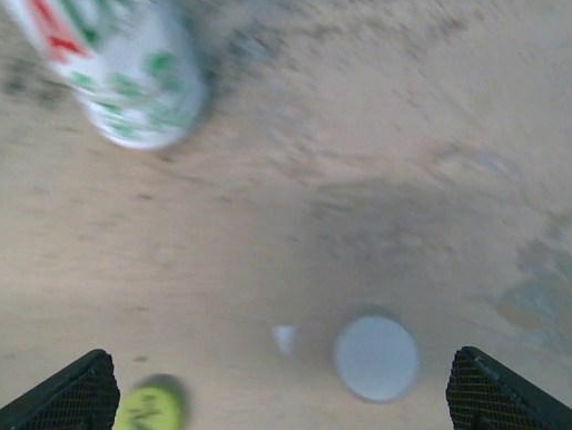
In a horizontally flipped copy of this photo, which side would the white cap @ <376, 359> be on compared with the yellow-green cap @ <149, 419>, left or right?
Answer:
left
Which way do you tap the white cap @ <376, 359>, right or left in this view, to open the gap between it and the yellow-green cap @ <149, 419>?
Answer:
right
